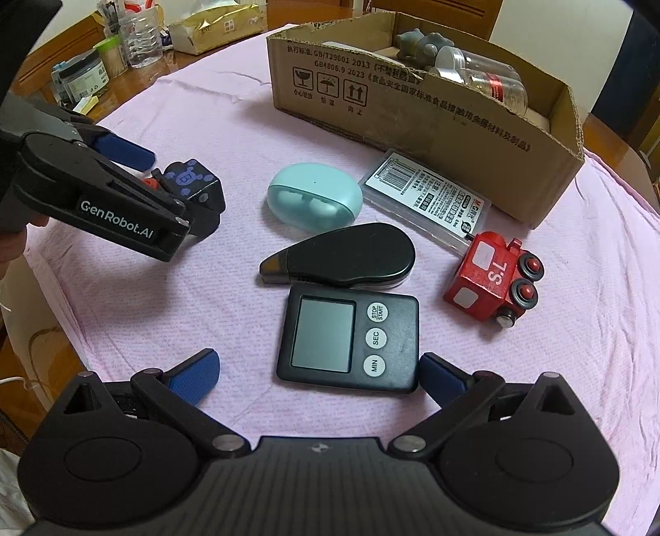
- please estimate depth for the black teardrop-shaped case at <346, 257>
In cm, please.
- Approximately 16.3 cm.
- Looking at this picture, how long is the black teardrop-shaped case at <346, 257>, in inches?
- close to 3.1 in
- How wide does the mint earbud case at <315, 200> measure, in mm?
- 57 mm wide.
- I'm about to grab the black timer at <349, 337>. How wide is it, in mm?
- About 67 mm.
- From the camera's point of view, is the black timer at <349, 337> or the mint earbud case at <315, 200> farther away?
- The mint earbud case is the more distant one.
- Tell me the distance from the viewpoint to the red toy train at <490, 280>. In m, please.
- 0.141 m.
